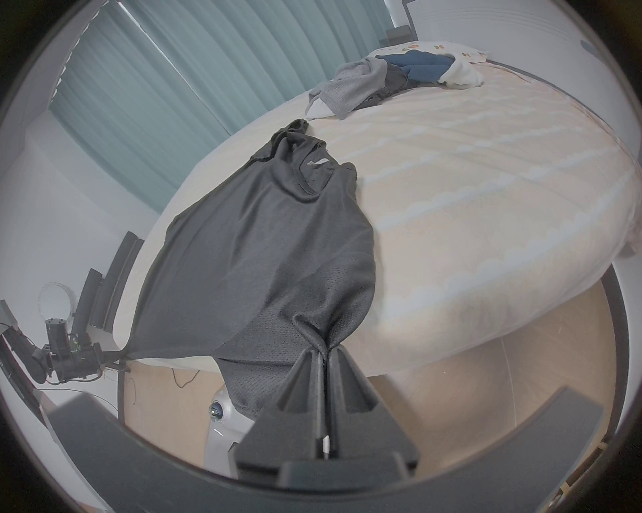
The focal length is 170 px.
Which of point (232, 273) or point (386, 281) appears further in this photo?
point (232, 273)

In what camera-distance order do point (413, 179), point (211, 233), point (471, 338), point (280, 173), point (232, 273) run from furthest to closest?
point (211, 233) → point (280, 173) → point (232, 273) → point (413, 179) → point (471, 338)

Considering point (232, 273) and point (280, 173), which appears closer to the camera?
point (232, 273)

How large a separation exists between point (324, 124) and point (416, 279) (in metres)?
0.389

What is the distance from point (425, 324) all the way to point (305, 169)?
264 mm

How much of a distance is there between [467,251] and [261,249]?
213mm

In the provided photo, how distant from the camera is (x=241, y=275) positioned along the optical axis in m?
0.201

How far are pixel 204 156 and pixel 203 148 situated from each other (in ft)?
0.289

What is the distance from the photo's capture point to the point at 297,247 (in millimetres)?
173

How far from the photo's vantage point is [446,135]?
18.1 centimetres

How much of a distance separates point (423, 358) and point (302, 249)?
14.9 cm

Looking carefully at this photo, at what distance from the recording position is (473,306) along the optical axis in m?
0.099

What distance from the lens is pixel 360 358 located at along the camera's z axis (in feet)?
0.418

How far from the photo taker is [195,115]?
3.508 feet

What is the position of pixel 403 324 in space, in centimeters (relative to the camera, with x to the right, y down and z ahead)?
(6.2, 5.1, 11.6)

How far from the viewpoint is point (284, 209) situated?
234 millimetres

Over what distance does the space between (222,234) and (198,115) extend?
174.3 cm

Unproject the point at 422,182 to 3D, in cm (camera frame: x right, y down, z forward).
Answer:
(11.0, -8.0, 16.0)

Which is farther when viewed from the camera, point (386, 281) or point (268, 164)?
point (268, 164)

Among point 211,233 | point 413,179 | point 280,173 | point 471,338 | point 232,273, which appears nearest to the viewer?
point 471,338

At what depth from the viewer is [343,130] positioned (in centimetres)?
29.4

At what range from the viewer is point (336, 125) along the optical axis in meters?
0.316

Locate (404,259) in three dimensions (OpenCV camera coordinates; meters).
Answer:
(0.068, 0.003, 0.133)
